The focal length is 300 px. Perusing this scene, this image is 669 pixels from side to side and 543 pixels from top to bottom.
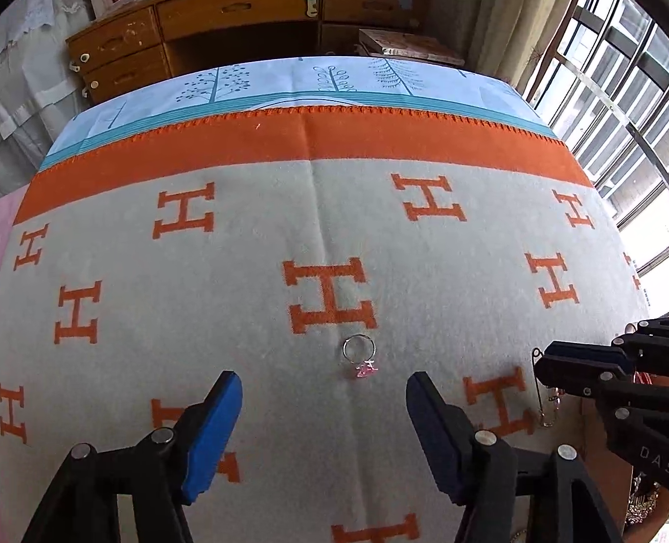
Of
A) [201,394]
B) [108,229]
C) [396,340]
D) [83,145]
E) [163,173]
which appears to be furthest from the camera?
[83,145]

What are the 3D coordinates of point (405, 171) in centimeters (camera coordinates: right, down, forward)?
(5.4, -7.7, 21.7)

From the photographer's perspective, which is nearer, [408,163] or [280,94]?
[408,163]

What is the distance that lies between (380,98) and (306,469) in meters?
0.318

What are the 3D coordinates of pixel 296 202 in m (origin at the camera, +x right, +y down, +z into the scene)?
(-0.025, -0.046, 0.196)

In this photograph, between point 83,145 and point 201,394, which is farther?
point 83,145

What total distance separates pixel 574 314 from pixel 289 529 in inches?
9.46

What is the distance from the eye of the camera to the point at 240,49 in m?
0.803

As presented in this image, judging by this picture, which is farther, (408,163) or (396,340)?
(408,163)

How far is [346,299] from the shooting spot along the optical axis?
16.7 centimetres

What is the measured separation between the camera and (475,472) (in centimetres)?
6.8

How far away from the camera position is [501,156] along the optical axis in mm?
246

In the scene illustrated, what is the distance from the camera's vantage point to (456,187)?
21.6 centimetres

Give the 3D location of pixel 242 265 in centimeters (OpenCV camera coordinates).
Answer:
(-5.4, -0.4, 17.2)

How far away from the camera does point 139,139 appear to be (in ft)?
0.744

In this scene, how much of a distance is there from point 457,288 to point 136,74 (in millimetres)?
1137

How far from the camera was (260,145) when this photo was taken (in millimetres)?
221

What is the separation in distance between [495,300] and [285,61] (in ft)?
1.150

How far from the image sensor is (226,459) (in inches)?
4.85

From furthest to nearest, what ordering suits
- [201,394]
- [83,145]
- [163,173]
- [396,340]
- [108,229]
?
[83,145], [163,173], [108,229], [396,340], [201,394]

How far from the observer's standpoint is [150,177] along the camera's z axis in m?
0.203

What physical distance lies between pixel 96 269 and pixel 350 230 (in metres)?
0.179

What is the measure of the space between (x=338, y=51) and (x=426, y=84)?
0.703 metres
